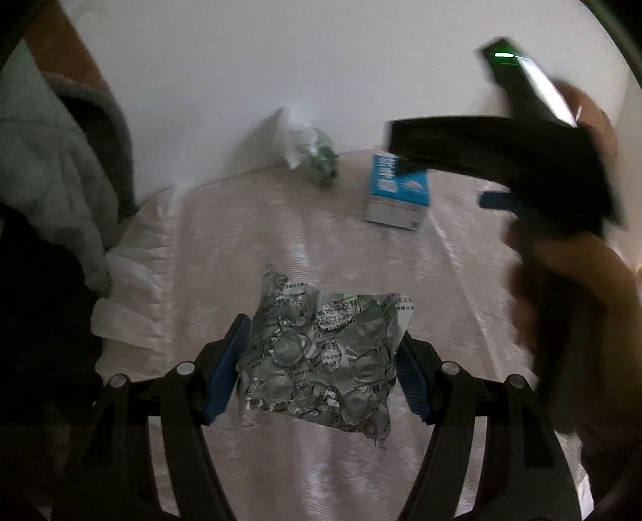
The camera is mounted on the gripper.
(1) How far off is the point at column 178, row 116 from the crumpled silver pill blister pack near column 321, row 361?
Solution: I'd say 29.9 cm.
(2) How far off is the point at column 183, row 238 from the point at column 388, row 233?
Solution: I'd say 23.0 cm.
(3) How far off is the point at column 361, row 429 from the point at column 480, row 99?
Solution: I'd say 49.8 cm.
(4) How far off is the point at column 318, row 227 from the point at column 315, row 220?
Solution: I'd say 1.1 cm.
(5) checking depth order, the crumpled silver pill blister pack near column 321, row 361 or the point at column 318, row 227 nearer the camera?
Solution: It's the crumpled silver pill blister pack near column 321, row 361.
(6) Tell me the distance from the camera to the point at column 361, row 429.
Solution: The depth is 7.8 cm.
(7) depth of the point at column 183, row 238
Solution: Depth: 25.6 cm.
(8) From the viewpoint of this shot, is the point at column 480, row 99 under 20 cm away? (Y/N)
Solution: N
